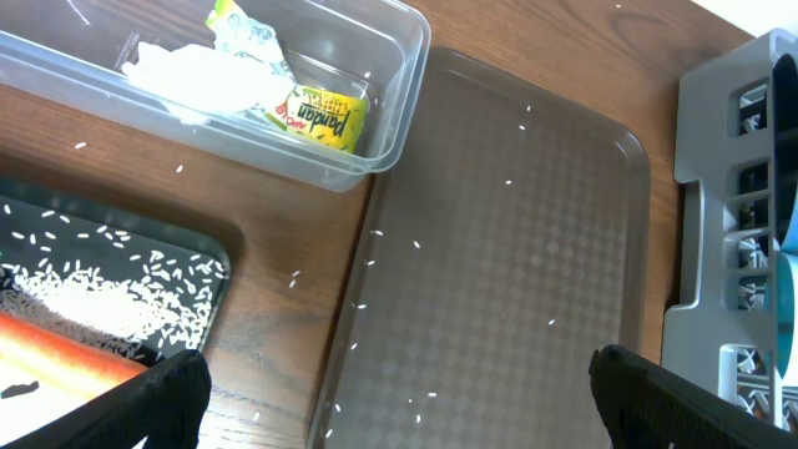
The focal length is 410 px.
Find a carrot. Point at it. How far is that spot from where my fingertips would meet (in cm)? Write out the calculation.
Where the fingertips would meet: at (398, 368), depth ≈ 9.5 cm
Carrot: at (65, 363), depth ≈ 24.7 cm
Ahead = object depth - fingertip depth = 24.7 - 9.5 = 15.2 cm
Right of the fingertips ≈ -20.7 cm
Down from the fingertips ≈ 5.1 cm
Straight-line distance = √(ahead² + right² + down²) = √(15.2² + (-20.7)² + 5.1²) = 26.2 cm
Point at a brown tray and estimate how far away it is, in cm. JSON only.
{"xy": [483, 309], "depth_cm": 36.7}
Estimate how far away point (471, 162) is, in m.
0.39
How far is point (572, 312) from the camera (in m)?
0.40
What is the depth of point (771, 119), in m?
0.40
